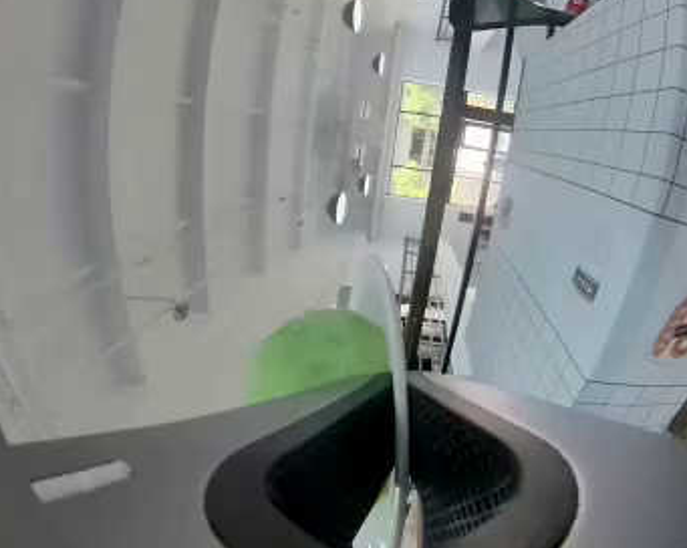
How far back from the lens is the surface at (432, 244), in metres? It's about 1.281 m away.
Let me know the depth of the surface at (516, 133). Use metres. About 0.883 m from the camera.
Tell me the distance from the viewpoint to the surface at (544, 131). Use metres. Depth: 0.667 m.
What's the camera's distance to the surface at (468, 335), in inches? I'd say 48.7 in.
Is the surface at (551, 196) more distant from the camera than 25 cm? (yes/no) Yes
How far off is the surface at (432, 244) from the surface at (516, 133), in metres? Approximately 0.582 m.
